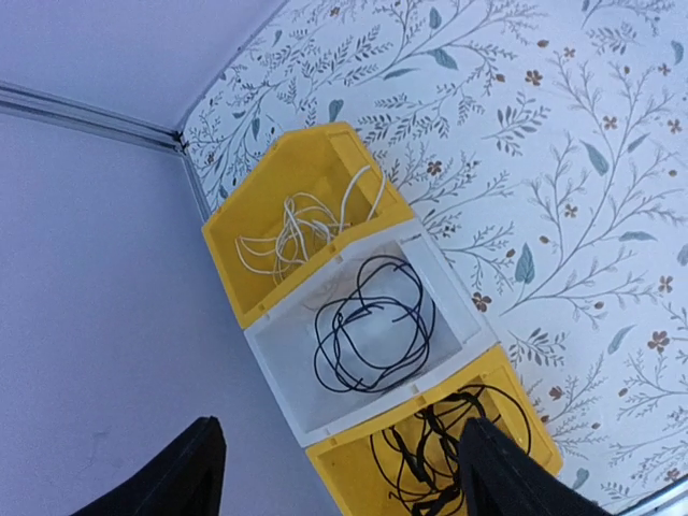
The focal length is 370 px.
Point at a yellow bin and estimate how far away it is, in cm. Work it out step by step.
Location: (316, 160)
Edge pixels: (216, 264), (374, 159)
Span in pixels = √((374 - 216)² + (264 - 159)²) = 190 px
Physical span ≈ 18.1 cm
Depth = focal length · physical span / span in pixels = 370 · 18.1 / 190 = 35.2 cm
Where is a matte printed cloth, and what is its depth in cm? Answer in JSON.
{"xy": [524, 120], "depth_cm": 27.8}
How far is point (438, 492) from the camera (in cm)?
28.9
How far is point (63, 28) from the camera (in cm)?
31.0
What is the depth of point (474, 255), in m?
0.30
